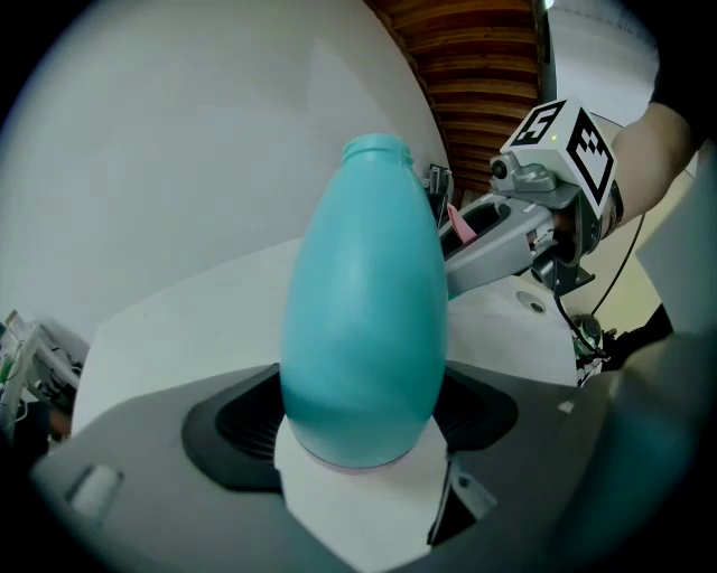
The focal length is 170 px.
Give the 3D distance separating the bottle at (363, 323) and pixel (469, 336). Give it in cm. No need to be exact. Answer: Around 20 centimeters, point to point.
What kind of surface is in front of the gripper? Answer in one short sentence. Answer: It is a plain white tabletop next to a pale wall.
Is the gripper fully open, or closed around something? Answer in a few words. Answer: Closed around an object
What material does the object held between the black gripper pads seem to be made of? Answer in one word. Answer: Plastic
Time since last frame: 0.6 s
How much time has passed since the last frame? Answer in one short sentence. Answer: It has been 0.6 s since the last frame.
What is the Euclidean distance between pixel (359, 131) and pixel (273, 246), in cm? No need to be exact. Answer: The distance is about 125 centimeters.
